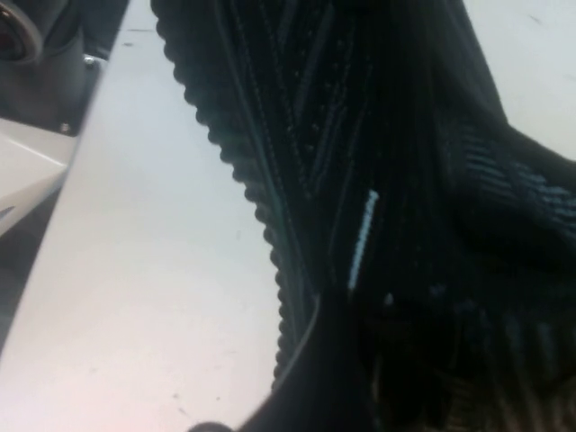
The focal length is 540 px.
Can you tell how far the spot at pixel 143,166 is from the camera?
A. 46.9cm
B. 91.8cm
A
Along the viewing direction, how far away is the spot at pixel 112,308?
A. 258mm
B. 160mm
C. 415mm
C
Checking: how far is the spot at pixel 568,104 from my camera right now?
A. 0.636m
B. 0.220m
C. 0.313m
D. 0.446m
A
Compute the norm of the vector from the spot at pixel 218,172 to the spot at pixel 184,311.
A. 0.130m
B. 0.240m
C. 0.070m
A
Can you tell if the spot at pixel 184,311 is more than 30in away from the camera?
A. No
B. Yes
A
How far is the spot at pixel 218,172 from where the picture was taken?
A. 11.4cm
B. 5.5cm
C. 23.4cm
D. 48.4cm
D
